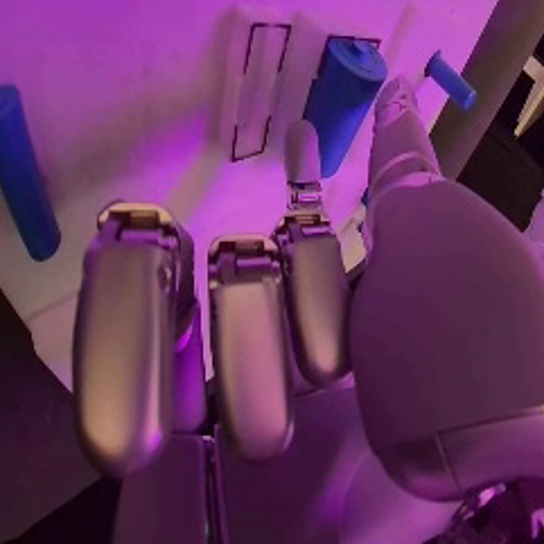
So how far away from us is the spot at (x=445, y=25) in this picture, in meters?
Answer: 0.172 meters, roughly.
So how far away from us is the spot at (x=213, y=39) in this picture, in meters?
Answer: 0.103 meters, roughly.
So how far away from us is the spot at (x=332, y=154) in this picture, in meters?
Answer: 0.151 meters, roughly.
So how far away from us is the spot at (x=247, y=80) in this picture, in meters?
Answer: 0.113 meters, roughly.
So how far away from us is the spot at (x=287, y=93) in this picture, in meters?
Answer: 0.128 meters, roughly.
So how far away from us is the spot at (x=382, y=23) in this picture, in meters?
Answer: 0.141 meters, roughly.
